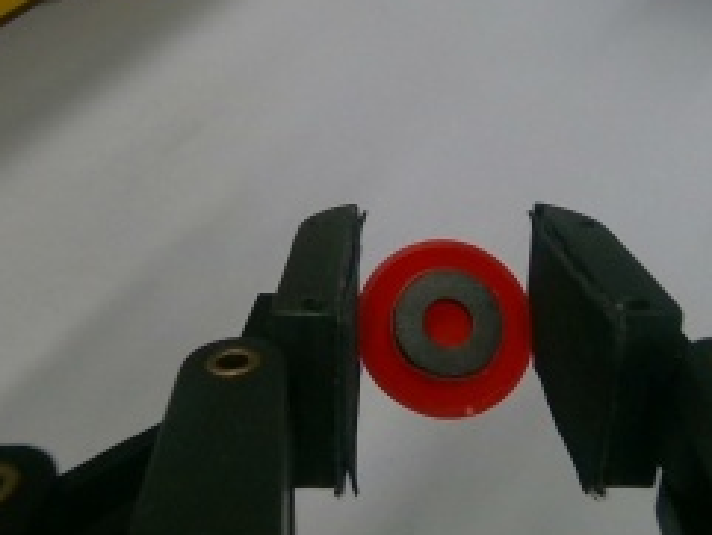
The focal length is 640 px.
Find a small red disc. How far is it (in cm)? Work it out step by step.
Position in the image: (444, 394)
Endpoints: (435, 240), (452, 414)
Apparent size = √((452 - 435)² + (414 - 240)²) = 175 px
Real size ≈ 2.4 cm
Distance from the camera = focal length × real size / apparent size = 640 × 2.4 / 175 = 8.8 cm
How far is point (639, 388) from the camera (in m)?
0.07
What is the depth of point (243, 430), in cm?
6.1
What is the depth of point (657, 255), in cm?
20.5
